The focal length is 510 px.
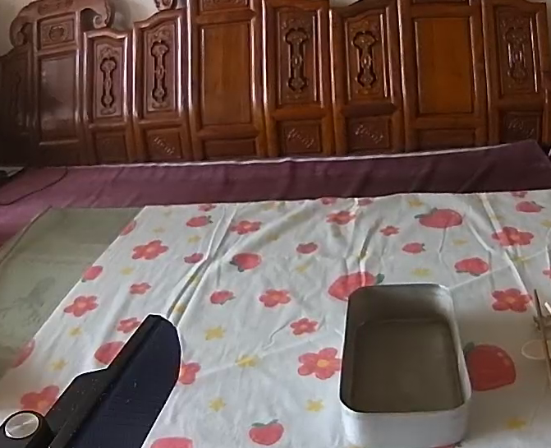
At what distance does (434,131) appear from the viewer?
1.494 meters

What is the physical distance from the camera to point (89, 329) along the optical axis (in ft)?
2.232

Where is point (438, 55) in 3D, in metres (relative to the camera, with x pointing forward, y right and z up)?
(1.442, 0.496, 0.522)

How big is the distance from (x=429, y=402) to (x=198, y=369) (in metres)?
0.268

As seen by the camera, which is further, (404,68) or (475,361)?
(404,68)

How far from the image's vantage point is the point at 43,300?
2.493 feet

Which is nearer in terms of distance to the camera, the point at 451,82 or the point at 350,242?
the point at 350,242

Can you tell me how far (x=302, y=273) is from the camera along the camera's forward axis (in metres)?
0.751

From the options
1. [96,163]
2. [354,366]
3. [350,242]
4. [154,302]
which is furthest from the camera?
[96,163]

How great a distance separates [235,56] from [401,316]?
122.4 centimetres

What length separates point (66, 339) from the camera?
66.0 centimetres

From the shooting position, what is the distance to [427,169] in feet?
4.407

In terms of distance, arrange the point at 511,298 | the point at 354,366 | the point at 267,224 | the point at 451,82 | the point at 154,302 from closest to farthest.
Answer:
the point at 354,366, the point at 511,298, the point at 154,302, the point at 267,224, the point at 451,82

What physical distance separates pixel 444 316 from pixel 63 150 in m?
1.646

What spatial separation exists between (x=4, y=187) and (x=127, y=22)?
74.1cm

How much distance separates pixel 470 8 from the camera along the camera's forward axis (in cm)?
138.1

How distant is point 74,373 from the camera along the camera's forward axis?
0.595m

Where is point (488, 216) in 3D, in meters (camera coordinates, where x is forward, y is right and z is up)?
(0.827, 0.369, 0.009)

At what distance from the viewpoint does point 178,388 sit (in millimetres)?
558

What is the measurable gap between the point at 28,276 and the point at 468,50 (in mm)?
1350

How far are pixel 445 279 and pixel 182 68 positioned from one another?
4.159ft

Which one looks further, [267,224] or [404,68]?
[404,68]

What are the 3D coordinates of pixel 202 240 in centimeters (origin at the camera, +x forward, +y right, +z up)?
(89.3, -13.0, -3.0)
